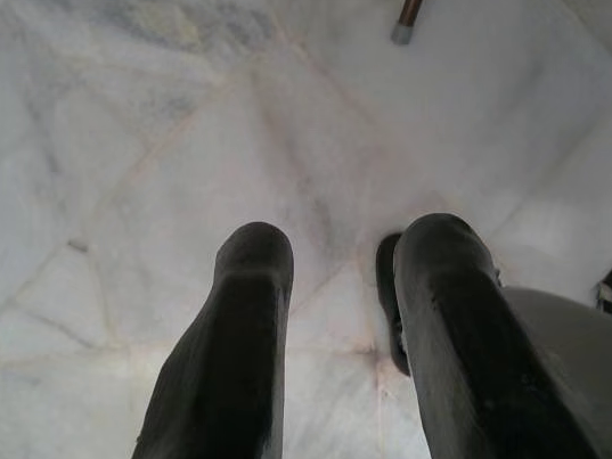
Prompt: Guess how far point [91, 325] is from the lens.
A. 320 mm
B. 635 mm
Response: B. 635 mm

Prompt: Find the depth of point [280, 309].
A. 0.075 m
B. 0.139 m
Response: A. 0.075 m

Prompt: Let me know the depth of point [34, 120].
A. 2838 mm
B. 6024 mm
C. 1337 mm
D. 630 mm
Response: D. 630 mm

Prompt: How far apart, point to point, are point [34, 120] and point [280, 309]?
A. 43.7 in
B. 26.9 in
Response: B. 26.9 in

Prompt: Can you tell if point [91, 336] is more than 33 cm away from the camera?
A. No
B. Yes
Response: B. Yes

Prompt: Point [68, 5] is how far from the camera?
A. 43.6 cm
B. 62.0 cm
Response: B. 62.0 cm

